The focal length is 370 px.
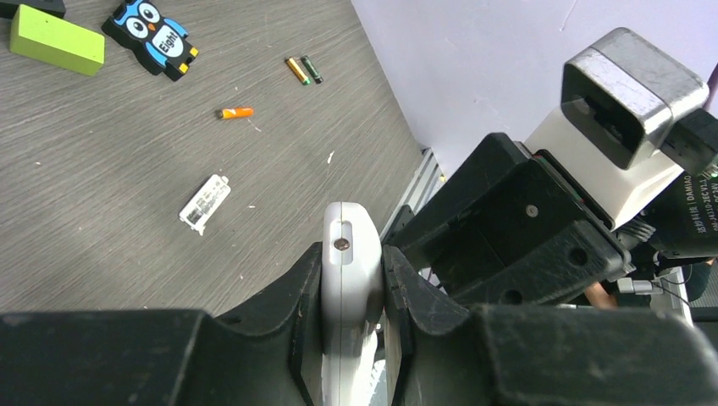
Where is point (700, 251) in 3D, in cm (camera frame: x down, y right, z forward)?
(2.5, 17.8, 18.8)

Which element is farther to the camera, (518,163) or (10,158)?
(10,158)

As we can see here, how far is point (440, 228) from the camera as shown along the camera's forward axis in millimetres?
187

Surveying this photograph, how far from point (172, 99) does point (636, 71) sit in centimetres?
36.0

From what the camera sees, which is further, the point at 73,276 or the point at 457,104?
the point at 457,104

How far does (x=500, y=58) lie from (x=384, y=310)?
0.67m

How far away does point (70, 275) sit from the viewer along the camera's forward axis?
0.26 meters

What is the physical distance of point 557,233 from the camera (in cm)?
16.5

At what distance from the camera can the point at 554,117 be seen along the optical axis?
17.4cm

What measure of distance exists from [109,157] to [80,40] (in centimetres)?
8.9

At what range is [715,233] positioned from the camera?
18.0cm

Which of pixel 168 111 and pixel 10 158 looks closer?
pixel 10 158

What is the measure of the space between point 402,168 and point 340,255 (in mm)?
605

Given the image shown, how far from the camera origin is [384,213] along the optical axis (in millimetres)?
620

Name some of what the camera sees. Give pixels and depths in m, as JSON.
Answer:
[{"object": "green block", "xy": [57, 40], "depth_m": 0.261}]

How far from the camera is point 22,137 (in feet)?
0.83

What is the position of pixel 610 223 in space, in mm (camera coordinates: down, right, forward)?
(9, 110, 158)

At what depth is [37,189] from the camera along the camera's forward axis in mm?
254
